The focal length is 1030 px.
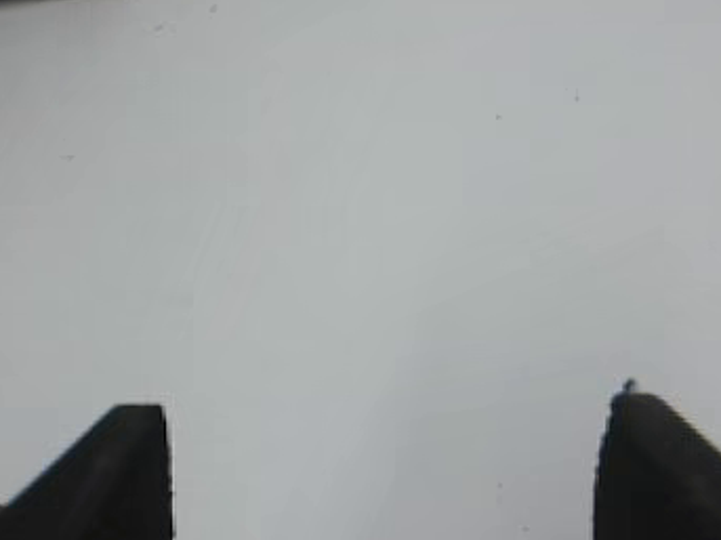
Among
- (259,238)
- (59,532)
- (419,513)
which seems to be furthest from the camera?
(259,238)

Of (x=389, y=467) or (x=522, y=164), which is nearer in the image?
(x=389, y=467)

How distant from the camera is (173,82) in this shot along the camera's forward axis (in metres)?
0.428

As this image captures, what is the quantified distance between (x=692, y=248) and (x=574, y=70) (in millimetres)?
95

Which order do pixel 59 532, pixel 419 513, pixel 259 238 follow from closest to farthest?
pixel 59 532 < pixel 419 513 < pixel 259 238

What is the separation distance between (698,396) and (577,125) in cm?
12.4

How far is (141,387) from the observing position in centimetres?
36.0

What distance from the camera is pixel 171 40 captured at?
438 millimetres

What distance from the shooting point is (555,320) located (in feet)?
1.231

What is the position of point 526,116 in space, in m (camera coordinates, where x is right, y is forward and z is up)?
(0.068, 0.422, 0.063)

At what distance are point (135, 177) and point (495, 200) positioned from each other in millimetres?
140

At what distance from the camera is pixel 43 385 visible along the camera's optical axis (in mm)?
360

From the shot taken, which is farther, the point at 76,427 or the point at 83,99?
the point at 83,99

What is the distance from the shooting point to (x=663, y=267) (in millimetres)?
387

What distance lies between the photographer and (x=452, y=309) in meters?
0.377

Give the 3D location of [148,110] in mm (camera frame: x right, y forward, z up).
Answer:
(-86, 421, 65)

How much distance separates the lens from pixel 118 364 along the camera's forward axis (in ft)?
1.193

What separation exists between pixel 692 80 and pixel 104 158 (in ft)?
0.802

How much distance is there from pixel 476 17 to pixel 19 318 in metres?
0.226

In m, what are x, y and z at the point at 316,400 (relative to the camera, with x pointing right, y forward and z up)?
(-0.015, 0.358, -0.045)

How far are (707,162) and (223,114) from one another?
196 mm

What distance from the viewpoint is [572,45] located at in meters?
0.441
